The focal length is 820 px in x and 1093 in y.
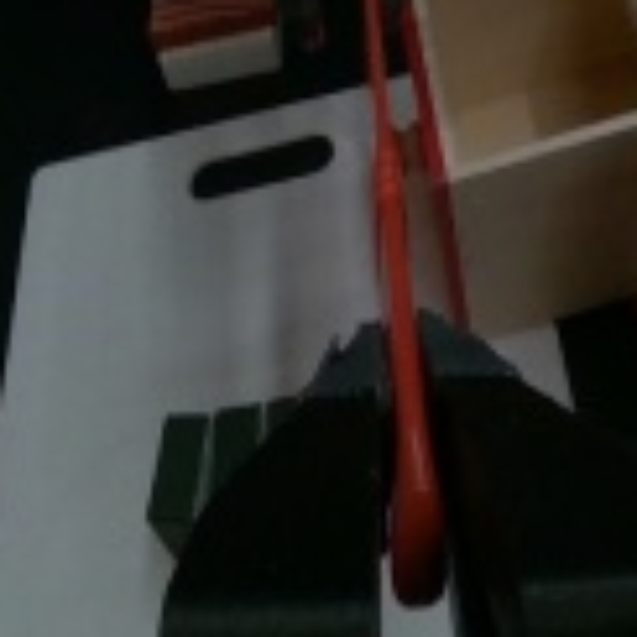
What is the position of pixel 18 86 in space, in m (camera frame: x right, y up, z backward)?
(-0.187, 0.109, -0.515)

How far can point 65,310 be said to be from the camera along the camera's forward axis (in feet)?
1.422

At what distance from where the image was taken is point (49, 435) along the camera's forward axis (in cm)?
40.3

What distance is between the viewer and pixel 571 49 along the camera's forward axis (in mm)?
416

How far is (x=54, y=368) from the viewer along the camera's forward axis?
41.9 centimetres

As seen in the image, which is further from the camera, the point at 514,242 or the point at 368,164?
the point at 368,164

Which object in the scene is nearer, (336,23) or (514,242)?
(514,242)

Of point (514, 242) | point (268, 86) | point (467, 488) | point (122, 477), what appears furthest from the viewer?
point (268, 86)

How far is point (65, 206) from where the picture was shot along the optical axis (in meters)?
0.465

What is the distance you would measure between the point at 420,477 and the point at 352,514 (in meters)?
0.021

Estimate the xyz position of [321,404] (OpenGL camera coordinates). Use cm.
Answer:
(0.0, -0.8, -10.2)

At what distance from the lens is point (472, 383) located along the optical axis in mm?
106

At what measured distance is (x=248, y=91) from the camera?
475 millimetres

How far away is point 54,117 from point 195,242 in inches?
5.04

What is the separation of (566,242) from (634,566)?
279mm

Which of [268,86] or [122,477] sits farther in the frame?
[268,86]

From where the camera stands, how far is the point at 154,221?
1.467 ft

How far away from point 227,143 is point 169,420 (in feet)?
0.492

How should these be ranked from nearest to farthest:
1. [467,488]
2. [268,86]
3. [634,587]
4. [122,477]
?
[634,587]
[467,488]
[122,477]
[268,86]

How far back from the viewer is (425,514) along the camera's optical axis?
10.0cm

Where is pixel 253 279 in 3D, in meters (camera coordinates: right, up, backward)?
(-0.033, 0.015, -0.418)

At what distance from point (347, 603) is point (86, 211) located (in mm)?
413

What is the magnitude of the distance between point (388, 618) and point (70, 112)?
0.303m
